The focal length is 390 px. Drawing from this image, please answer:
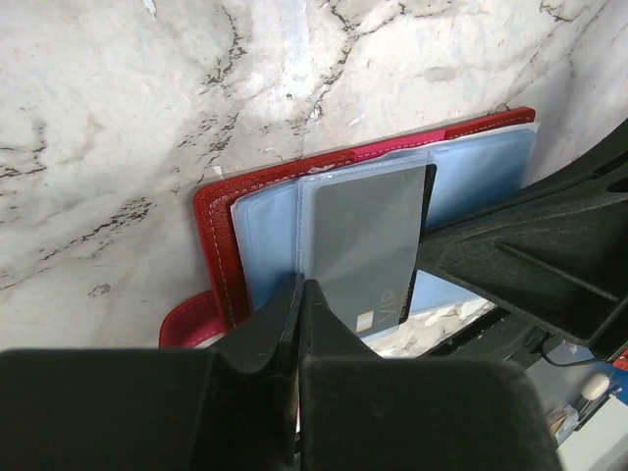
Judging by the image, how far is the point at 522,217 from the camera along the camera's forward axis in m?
0.149

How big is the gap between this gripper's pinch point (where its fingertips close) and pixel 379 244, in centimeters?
3.6

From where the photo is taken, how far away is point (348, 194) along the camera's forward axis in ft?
0.448

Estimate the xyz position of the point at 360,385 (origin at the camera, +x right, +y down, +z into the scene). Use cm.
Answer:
(0.4, 1.2, 3.1)

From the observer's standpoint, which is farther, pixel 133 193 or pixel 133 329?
pixel 133 329

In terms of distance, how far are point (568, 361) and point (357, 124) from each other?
1.631 ft

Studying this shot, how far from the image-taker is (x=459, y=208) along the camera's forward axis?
172 millimetres

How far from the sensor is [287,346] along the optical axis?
8.2cm

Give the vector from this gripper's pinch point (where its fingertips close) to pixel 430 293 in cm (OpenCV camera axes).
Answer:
(6.5, 0.9, 5.0)

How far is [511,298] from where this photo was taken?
0.533ft

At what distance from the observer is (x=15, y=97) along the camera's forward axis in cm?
8.3

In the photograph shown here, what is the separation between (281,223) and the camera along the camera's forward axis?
0.129 meters

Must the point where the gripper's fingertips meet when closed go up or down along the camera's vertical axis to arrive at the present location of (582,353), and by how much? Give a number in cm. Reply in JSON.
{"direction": "down", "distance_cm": 12.7}

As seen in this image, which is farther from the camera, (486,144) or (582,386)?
(582,386)

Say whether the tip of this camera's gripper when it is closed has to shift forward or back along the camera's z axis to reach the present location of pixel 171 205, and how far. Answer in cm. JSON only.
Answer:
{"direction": "back", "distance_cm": 3.5}

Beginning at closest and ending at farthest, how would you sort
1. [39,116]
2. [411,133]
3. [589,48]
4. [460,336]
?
[39,116] < [411,133] < [589,48] < [460,336]

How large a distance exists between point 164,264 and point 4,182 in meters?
0.047

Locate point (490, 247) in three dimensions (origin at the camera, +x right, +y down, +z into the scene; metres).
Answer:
(0.072, 0.003, 0.158)

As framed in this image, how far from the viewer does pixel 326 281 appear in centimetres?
15.2

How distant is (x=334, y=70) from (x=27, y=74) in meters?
0.079

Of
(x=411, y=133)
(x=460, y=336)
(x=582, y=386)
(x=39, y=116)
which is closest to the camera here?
(x=39, y=116)

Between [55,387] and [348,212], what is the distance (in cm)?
11.6

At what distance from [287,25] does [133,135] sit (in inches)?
2.01

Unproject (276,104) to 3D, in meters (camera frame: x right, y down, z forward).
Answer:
(-0.012, -0.041, 0.115)

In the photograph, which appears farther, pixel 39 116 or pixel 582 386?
pixel 582 386

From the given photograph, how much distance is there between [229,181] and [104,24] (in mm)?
49

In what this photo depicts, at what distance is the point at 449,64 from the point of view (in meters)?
0.141
